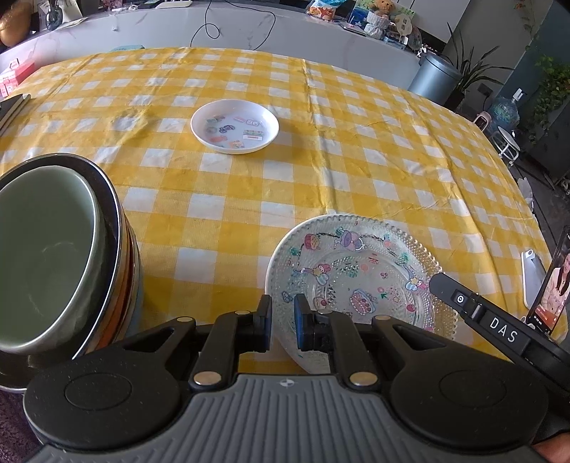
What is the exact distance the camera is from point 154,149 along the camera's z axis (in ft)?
0.77

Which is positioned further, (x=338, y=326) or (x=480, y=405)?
(x=338, y=326)

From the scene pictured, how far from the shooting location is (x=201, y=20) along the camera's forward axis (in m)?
0.97

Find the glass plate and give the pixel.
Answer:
(359, 274)

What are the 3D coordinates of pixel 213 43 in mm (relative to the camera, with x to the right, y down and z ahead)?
(-382, -1033, 1099)

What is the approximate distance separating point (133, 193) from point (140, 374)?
0.19 m

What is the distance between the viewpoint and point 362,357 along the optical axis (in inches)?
2.71

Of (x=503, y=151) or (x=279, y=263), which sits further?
(x=503, y=151)

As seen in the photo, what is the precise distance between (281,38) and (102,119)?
1269mm

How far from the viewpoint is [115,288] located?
84 millimetres

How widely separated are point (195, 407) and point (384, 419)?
4.1 cm

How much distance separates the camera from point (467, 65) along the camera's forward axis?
1210 millimetres

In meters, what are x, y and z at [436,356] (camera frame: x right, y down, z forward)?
(0.043, 0.034, 0.062)

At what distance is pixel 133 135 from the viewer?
0.780 feet

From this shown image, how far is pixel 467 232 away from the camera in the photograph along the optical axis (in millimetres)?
280

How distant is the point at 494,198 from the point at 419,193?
0.682 feet

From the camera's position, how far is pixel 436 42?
1216 millimetres

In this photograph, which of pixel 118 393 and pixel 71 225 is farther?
pixel 71 225
